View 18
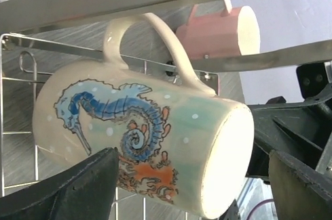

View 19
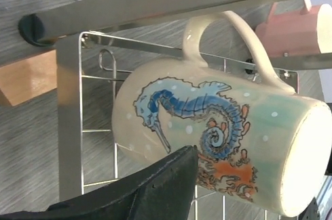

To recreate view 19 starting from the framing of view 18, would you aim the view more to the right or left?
Left.

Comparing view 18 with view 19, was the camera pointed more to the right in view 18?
Yes.

